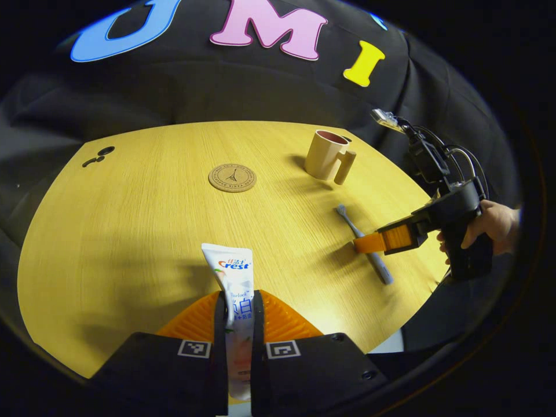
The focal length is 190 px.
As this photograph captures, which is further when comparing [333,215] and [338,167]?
[338,167]

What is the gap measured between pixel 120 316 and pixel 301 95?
30.76 inches

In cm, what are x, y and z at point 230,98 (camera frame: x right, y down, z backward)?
(-12.4, -38.3, -46.1)

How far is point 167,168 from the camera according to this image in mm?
315

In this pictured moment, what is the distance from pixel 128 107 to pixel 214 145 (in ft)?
0.988

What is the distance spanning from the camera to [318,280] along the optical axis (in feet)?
0.760

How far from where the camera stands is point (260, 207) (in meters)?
0.304

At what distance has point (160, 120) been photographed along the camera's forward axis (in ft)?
1.353

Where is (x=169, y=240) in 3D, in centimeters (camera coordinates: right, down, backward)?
(-14.3, 4.8, -21.5)

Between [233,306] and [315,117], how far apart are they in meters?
0.758

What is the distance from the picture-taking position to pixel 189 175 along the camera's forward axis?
31.4 centimetres

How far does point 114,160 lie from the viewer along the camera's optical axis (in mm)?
291

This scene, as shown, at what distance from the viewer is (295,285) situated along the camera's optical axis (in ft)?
0.715

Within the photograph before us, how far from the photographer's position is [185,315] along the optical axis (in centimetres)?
8.4

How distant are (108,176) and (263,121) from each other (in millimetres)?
530

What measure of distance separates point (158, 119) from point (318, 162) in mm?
468

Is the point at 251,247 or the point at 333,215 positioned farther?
the point at 333,215

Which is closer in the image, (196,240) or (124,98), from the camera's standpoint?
(196,240)

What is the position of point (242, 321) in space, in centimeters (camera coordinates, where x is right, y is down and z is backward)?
(-1.9, 8.5, -10.1)

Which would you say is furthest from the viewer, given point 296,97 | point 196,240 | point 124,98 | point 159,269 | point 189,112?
point 296,97

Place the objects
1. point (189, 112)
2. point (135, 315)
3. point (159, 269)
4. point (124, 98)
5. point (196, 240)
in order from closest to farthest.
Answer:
point (135, 315) < point (159, 269) < point (196, 240) < point (124, 98) < point (189, 112)

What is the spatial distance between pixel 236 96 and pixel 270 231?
0.479 metres

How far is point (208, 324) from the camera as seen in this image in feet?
0.263
